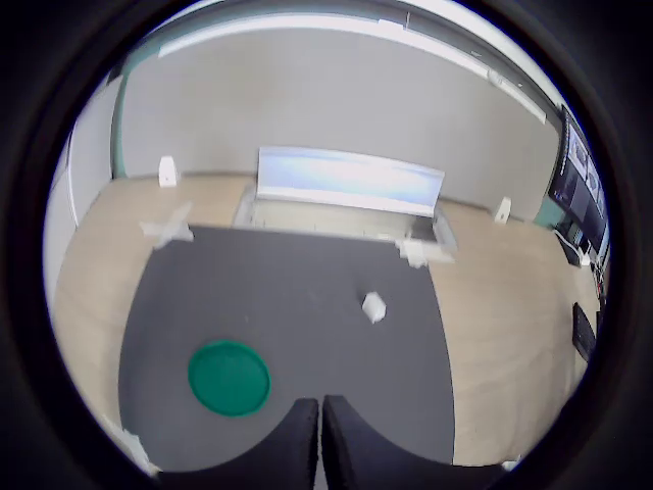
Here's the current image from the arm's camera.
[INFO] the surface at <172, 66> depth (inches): 10.8
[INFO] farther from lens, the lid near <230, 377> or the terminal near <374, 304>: terminal
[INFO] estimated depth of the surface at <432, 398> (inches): 9.9
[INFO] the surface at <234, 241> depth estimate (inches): 14.5
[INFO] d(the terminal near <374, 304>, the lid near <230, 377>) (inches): 6.8
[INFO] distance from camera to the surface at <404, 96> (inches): 14.4
